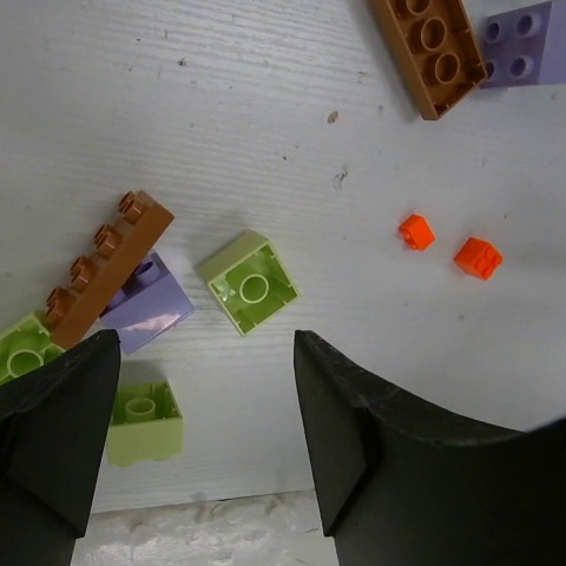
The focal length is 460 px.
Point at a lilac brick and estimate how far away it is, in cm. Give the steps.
Pixel: (151, 303)
Edge pixels: (126, 283), (161, 331)
Span in pixels = √((161 - 126)² + (331 - 283)²) = 59 px
True span ≈ 2.3 cm
Distance = focal length · true span / span in pixels = 460 · 2.3 / 59 = 17.9 cm
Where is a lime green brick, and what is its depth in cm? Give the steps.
Pixel: (245, 276)
Edge pixels: (226, 246), (273, 314)
Span in pixels = √((273 - 226)² + (314 - 246)²) = 83 px
True span ≈ 3.6 cm
Distance = focal length · true span / span in pixels = 460 · 3.6 / 83 = 20.0 cm
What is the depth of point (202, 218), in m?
0.201
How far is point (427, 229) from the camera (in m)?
0.231
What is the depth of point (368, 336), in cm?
25.1
